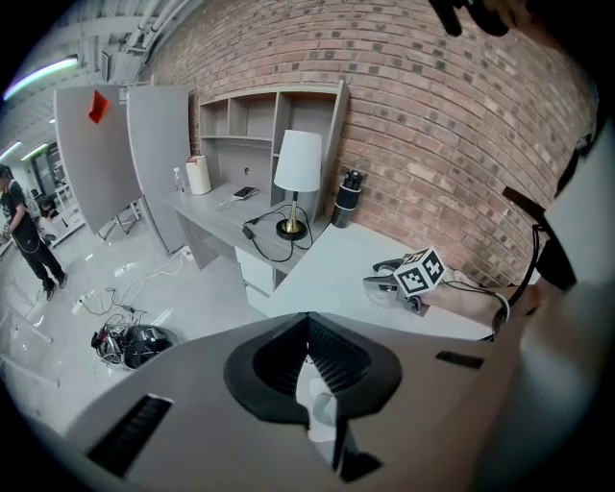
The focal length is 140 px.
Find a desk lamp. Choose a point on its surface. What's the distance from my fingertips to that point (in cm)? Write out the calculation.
Where the fingertips would meet: pixel (316, 310), depth ~ 11.0 cm
Desk lamp: pixel (298, 173), depth ~ 41.4 cm
Forward = object depth - fingertip depth = 41.4 - 11.0 = 30.4 cm
Right of the fingertips ~ -3.3 cm
Down from the fingertips ~ -26.8 cm
Total distance = sqrt(forward**2 + right**2 + down**2) = sqrt(30.4**2 + (-3.3)**2 + (-26.8)**2) = 40.7 cm
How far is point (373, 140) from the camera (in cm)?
50.5
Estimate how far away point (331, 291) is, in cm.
40.8
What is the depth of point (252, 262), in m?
0.600
